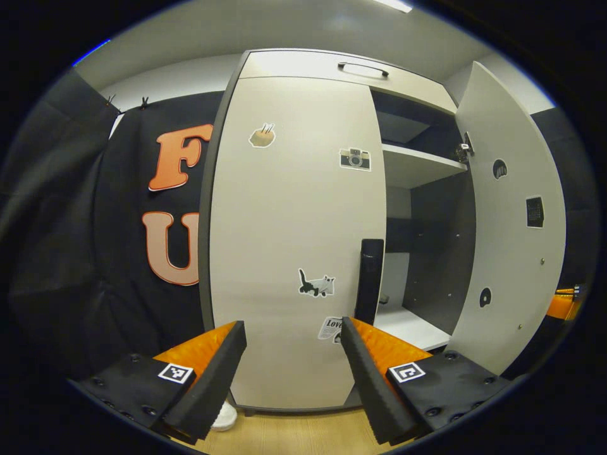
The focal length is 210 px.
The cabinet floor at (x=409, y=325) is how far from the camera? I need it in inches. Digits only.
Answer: 18.0
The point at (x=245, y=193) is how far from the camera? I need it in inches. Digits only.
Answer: 10.7
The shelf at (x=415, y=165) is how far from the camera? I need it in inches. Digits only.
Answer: 14.8
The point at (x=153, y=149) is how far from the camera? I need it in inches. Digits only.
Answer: 25.0
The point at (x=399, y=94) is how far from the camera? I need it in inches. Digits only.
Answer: 12.0
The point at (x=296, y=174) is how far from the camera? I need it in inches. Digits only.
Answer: 10.9
